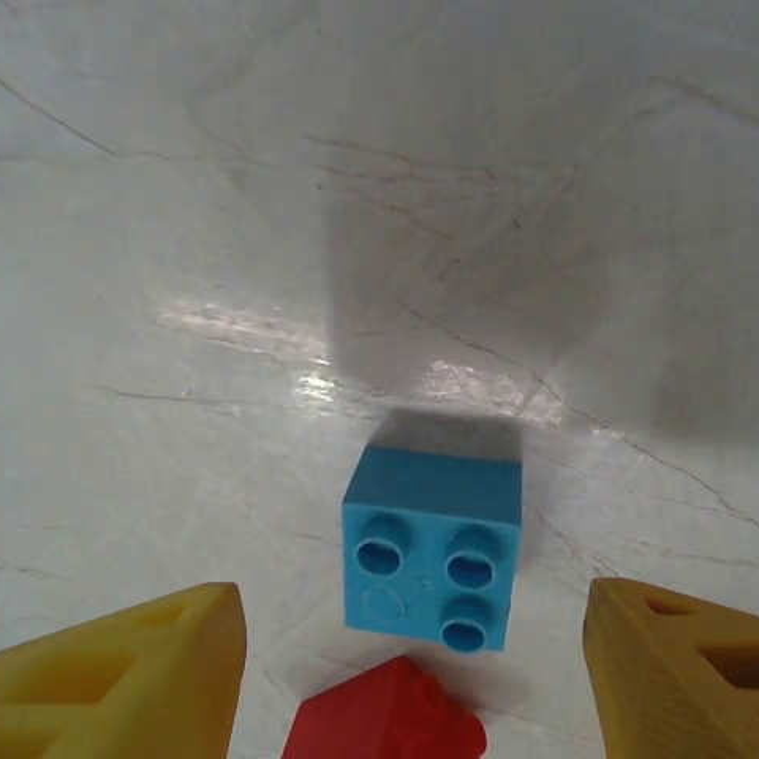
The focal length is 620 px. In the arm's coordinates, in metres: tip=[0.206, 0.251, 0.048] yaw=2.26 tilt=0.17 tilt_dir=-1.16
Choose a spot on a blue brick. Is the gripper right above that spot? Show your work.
Blue brick: at (429, 547)
Where the gripper would land: (428, 536)
Gap right in the picture: about -0.001 m
Gap up in the picture: about -0.002 m
Picture right, in the arm's axes = (cos(yaw), sin(yaw)) = (cos(2.26), sin(2.26)) = (-0.636, 0.772)
Picture up, in the arm's axes = (-sin(yaw), cos(yaw)) = (-0.772, -0.636)
Move = gap right * picture right + gap up * picture up = -0.001 * (-0.636, 0.772) + (-0.002) * (-0.772, -0.636) = (0.002, 0.001) m
Goal = tip + move = (0.206, 0.251) + (0.002, 0.001) = (0.208, 0.252) m
Distance to move = sqrt(0.002^2 + 0.001^2) = 0.002 m
Lined up (within 0.02 m)? 0.002 < 0.02, so yes
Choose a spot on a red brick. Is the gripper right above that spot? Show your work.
Red brick: at (386, 717)
Where the gripper would land: (428, 536)
Gap right in the picture: about -0.010 m
Gap up in the picture: about -0.054 m
Picture right, in the arm's axes = (cos(yaw), sin(yaw)) = (cos(2.26), sin(2.26)) = (-0.636, 0.772)
Picture up, in the arm's axes = (-sin(yaw), cos(yaw)) = (-0.772, -0.636)
Move = gap right * picture right + gap up * picture up = -0.010 * (-0.636, 0.772) + (-0.054) * (-0.772, -0.636) = (0.048, 0.027) m
Goal = tip + move = (0.206, 0.251) + (0.048, 0.027) = (0.254, 0.278) m
Distance to move = sqrt(0.048^2 + 0.027^2) = 0.055 m
Lined up (within 0.02 m)? 0.055 >= 0.02, so no
